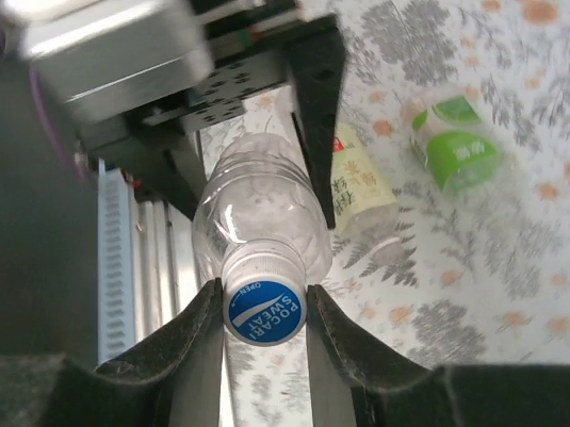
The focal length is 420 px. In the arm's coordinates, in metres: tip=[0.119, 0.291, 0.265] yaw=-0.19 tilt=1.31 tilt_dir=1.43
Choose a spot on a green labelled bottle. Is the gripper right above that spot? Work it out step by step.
Green labelled bottle: pixel (459, 144)
Spot straight below the gripper: (267, 291)
Gap right in the image ~ 0.140 m
Gap up in the image ~ 0.194 m
Image right, in the arm's axes = (cos(yaw), sin(yaw)) = (cos(-0.19), sin(-0.19)) = (0.982, -0.189)
Image up, in the arm's axes = (-sin(yaw), cos(yaw)) = (0.189, 0.982)
Move = gap right * image right + gap up * image up = 0.140 * (0.982, -0.189) + 0.194 * (0.189, 0.982) = (0.174, 0.164) m
Target = tip + move = (0.119, 0.291) + (0.174, 0.164) = (0.293, 0.455) m
Length of the move = sqrt(0.174**2 + 0.164**2) = 0.239 m
Lined up (within 0.02 m)? 0.239 >= 0.02, so no
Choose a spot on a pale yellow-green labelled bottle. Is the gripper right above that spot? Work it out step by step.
Pale yellow-green labelled bottle: pixel (358, 187)
Spot straight below the gripper: (267, 291)
Gap right in the image ~ 0.047 m
Gap up in the image ~ 0.159 m
Image right, in the arm's axes = (cos(yaw), sin(yaw)) = (cos(-0.19), sin(-0.19)) = (0.982, -0.189)
Image up, in the arm's axes = (-sin(yaw), cos(yaw)) = (0.189, 0.982)
Move = gap right * image right + gap up * image up = 0.047 * (0.982, -0.189) + 0.159 * (0.189, 0.982) = (0.076, 0.147) m
Target = tip + move = (0.119, 0.291) + (0.076, 0.147) = (0.195, 0.438) m
Length of the move = sqrt(0.076**2 + 0.147**2) = 0.165 m
Lined up (within 0.02 m)? 0.165 >= 0.02, so no
